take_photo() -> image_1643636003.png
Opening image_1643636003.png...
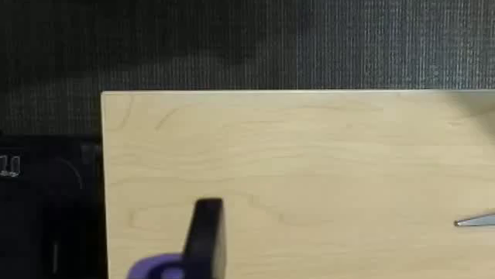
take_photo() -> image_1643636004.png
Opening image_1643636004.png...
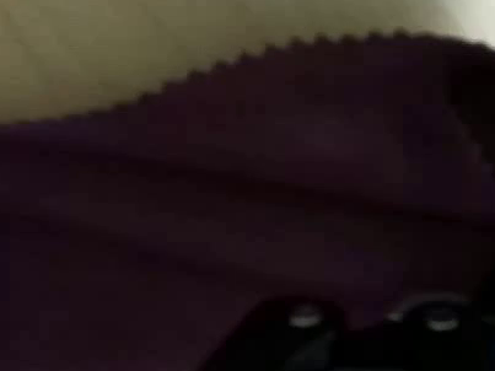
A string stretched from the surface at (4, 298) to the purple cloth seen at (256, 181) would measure 5 cm.
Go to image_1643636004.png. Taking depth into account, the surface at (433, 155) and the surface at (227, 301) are 4 cm apart.
